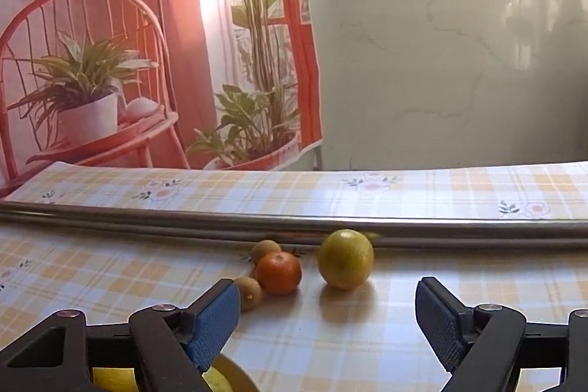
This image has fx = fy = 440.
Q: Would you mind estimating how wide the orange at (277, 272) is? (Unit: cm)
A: 3.7 cm
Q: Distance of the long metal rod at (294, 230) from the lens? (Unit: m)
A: 0.399 m
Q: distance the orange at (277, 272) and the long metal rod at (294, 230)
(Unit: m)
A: 0.065 m
